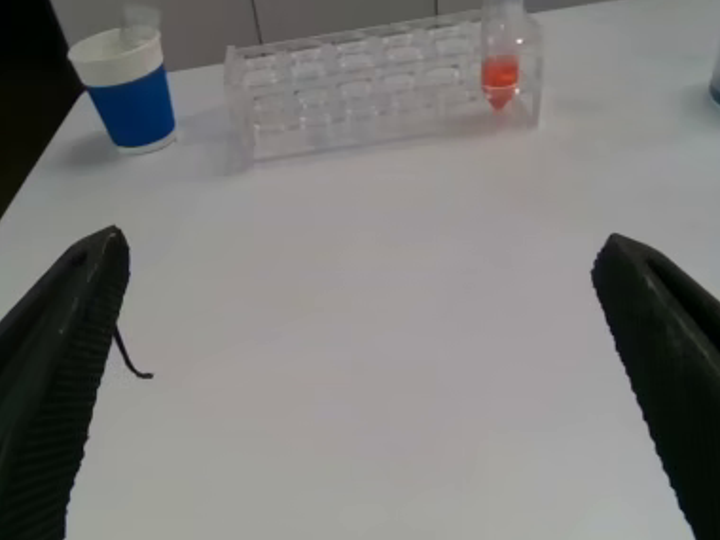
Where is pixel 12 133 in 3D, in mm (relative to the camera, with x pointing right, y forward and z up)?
(-1472, 2456, 579)

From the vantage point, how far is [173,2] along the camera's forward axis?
124.8 centimetres

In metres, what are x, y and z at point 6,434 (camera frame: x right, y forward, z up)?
(-0.043, 0.071, -0.020)

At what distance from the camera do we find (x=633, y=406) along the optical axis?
291mm

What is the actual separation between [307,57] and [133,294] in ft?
0.758

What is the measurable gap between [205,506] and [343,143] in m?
0.311

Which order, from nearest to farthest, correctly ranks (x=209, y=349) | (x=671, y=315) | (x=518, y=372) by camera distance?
(x=671, y=315) < (x=518, y=372) < (x=209, y=349)

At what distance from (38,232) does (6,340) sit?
1.381ft

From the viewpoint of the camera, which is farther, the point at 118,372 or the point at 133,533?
the point at 118,372

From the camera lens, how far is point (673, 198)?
15.94 inches

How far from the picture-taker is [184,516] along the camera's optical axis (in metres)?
0.266

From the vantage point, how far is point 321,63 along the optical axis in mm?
475

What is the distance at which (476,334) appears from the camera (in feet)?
1.092

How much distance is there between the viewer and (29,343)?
84 mm

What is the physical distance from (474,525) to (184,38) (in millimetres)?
1281

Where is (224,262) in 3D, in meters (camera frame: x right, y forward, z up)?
(-0.090, 0.399, 0.005)

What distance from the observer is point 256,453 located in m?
0.288

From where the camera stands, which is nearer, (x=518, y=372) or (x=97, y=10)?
(x=518, y=372)

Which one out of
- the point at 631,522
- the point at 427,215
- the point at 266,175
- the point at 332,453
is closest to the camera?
the point at 631,522

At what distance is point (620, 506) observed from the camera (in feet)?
0.841

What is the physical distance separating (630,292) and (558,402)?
0.651ft

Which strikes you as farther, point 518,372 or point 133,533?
point 518,372

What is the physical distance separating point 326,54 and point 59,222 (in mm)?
248
